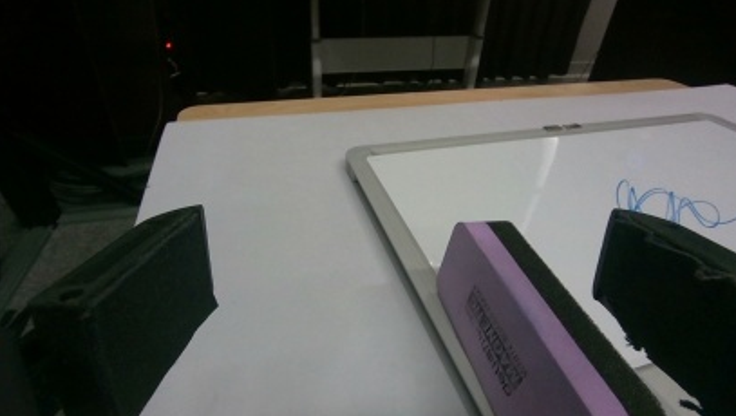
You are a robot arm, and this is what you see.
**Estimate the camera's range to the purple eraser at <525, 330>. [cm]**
Looks like 14.8 cm.

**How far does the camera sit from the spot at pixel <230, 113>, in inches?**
Estimated at 19.1 in.

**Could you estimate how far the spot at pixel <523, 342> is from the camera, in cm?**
Depth: 14.9 cm.

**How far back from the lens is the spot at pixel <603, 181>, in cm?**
33.6 cm or so.

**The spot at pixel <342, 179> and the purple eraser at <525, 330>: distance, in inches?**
My estimate is 8.2 in.

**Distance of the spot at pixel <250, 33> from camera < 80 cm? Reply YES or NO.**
NO

